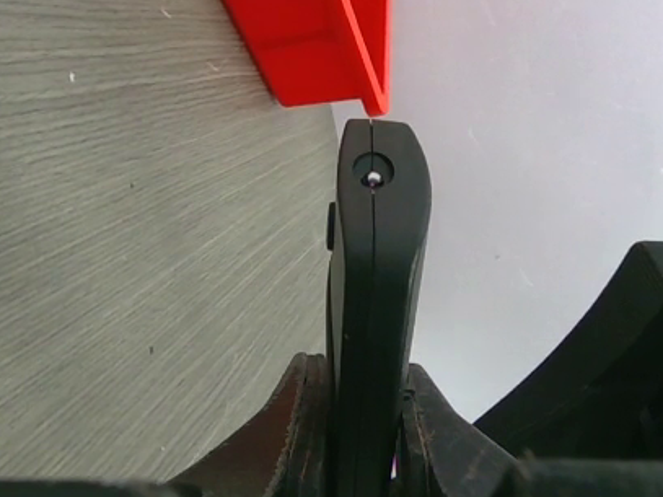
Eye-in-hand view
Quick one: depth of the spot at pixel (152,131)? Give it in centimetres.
~31.1 cm
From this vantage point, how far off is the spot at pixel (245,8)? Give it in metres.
~0.405 m
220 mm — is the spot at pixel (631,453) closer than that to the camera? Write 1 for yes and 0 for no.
1
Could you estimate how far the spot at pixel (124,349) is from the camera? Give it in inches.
~10.5 in
